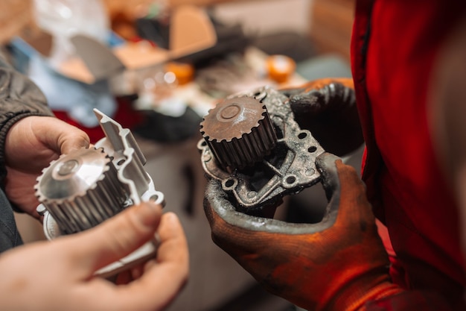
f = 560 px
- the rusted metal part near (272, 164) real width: 10 cm
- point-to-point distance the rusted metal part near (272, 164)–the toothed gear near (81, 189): 17 cm
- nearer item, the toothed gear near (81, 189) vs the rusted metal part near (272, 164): the toothed gear
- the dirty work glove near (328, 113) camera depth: 57 cm
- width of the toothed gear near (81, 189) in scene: 6 cm
